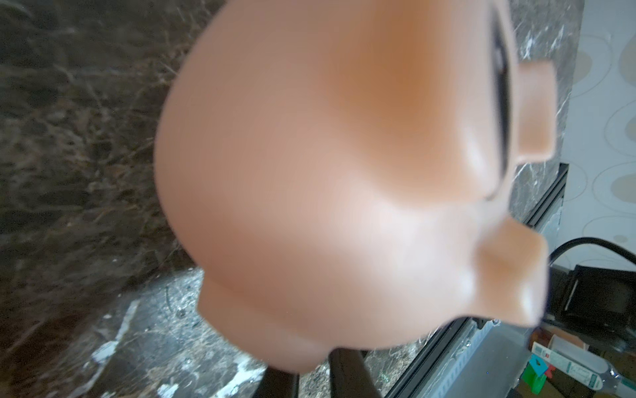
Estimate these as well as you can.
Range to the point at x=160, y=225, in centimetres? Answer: 10.2
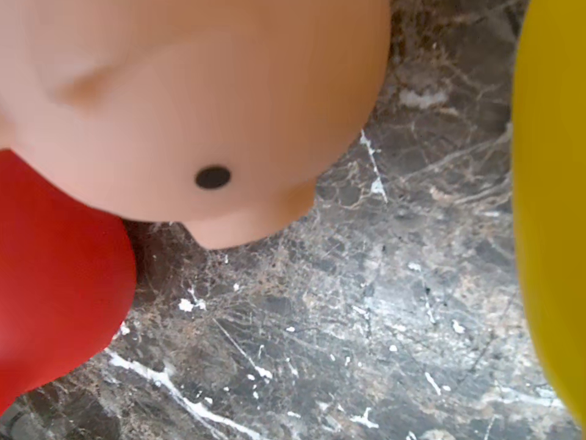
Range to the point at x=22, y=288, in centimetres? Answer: 16.5
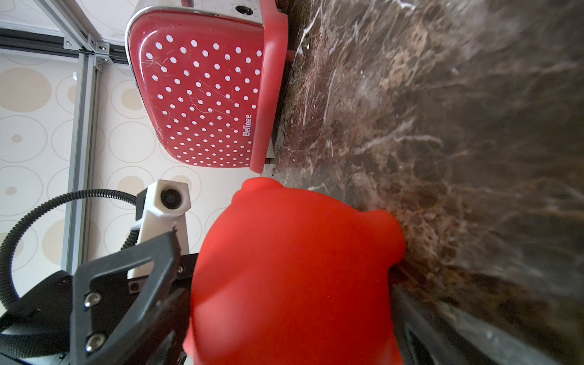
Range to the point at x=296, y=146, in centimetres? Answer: 25.9
